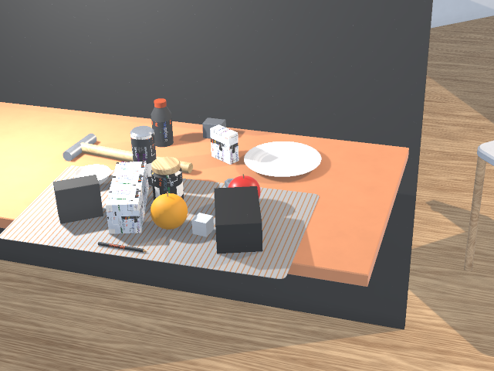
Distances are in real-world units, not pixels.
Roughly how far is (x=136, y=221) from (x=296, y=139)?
55.7 cm

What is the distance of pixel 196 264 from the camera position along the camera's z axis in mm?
1593

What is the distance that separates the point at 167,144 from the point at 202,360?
2.347 feet

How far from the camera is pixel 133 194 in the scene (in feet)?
5.577

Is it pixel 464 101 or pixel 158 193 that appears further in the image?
pixel 464 101

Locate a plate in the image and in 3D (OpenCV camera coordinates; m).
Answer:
(282,158), at (0.087, -0.064, 1.971)

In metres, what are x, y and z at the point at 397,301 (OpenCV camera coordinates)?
(0.452, 0.350, 2.461)

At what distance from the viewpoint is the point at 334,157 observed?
1979 mm

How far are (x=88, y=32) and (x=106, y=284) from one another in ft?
2.854

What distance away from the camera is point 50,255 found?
2812 millimetres

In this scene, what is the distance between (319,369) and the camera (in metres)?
2.359

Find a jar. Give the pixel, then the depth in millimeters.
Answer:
[167,177], 1750 millimeters

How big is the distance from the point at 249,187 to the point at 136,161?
0.282 meters

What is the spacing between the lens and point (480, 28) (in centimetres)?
495.6

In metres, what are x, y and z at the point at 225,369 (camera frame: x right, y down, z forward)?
(-0.062, 0.533, 2.366)

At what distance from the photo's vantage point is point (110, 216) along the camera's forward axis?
167.8 centimetres

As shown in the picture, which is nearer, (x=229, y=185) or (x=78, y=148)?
(x=229, y=185)

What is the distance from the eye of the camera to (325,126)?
2.257 m
